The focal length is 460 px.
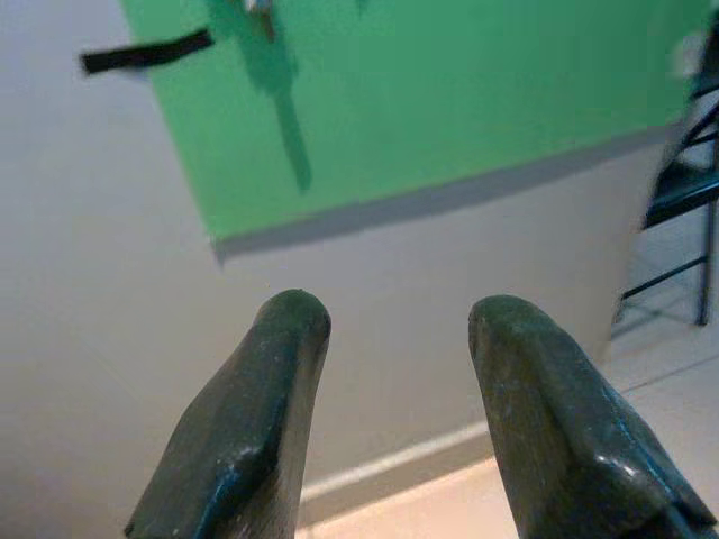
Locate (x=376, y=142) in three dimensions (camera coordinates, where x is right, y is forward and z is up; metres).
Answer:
(0.012, 0.448, 0.125)

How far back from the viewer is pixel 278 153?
42.2cm

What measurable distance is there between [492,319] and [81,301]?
471 millimetres

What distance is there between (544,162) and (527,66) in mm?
117

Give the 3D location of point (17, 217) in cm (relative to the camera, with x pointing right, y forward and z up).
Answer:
(-30.2, 39.0, 4.5)

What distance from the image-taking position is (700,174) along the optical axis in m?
0.913

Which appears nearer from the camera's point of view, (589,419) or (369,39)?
(589,419)

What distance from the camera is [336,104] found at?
1.368ft

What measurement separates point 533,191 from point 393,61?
0.245m

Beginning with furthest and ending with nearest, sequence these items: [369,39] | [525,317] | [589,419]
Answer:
[369,39], [525,317], [589,419]

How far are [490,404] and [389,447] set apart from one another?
723 mm

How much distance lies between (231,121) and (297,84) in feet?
0.215

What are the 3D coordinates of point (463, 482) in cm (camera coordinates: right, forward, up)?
(18.5, 85.2, -40.1)

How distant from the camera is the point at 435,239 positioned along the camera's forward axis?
0.543 metres

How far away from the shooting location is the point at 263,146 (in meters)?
0.416

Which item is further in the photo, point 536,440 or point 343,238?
point 343,238

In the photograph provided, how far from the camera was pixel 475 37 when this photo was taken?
16.85 inches

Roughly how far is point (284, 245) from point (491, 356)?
0.404 metres

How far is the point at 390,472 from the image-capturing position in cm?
79.2

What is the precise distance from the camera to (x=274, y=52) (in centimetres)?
37.9

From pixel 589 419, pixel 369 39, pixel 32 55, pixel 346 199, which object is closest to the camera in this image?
pixel 589 419

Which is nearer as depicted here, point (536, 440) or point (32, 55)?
point (536, 440)

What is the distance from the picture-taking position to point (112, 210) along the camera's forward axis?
41.0 cm
